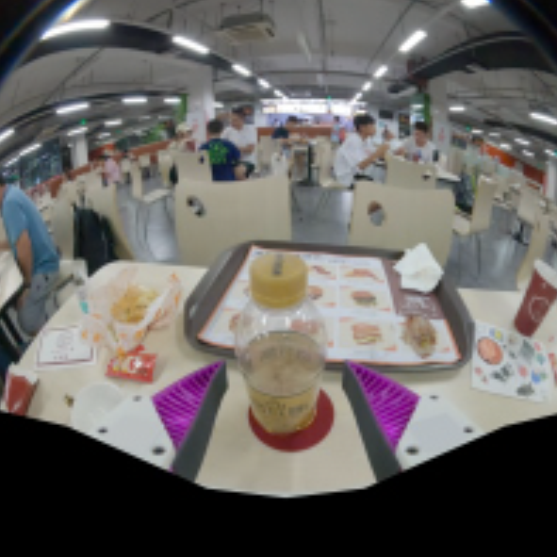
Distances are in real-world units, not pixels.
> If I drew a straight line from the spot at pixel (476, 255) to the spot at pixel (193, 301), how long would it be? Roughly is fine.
About 2.7 metres
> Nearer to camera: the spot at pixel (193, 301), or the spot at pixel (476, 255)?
The spot at pixel (193, 301)
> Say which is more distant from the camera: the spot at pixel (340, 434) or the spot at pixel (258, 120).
The spot at pixel (258, 120)
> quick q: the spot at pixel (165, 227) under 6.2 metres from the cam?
Yes
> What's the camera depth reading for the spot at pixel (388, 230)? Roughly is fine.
About 0.6 metres
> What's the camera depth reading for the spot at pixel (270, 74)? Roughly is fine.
About 4.9 metres
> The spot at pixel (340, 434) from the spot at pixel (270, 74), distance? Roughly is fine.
About 7.4 metres
